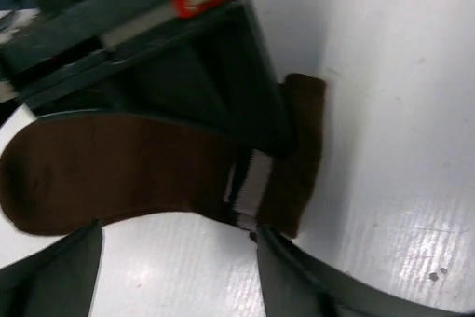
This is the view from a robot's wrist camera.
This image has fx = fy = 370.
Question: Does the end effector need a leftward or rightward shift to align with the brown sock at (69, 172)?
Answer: left

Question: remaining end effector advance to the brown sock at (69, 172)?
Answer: 8.8 cm

